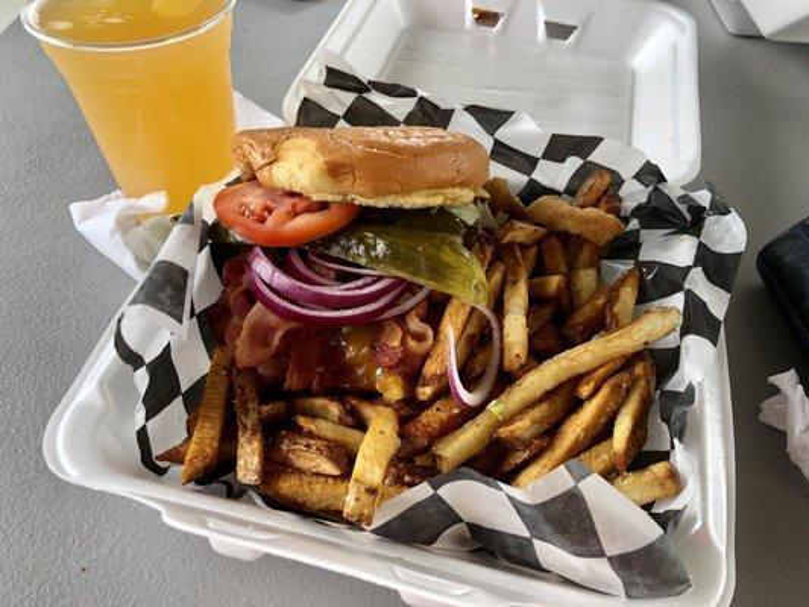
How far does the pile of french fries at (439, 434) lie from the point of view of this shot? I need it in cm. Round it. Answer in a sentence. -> The z-distance from the camera to the pile of french fries at (439, 434) is 43 centimeters.
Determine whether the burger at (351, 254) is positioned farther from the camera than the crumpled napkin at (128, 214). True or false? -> False.
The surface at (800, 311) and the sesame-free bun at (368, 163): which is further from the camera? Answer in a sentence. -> Comparing how far the surface at (800, 311) and the sesame-free bun at (368, 163) are from the camera, the farther is the surface at (800, 311).
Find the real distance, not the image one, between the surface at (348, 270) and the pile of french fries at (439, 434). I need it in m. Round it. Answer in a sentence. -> From the surface at (348, 270) to the pile of french fries at (439, 434) it is 0.08 meters.
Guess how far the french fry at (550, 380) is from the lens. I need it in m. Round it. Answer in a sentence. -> The french fry at (550, 380) lies at roughly 0.43 meters from the camera.
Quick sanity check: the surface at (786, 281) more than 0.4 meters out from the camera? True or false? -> True.
